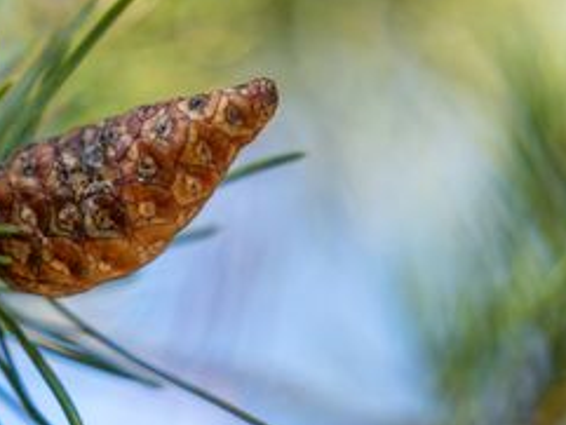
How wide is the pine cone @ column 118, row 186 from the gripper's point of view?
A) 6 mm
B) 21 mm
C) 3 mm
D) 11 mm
B
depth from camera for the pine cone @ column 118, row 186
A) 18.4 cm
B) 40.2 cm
B
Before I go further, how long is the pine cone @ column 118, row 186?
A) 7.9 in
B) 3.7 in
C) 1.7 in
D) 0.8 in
C
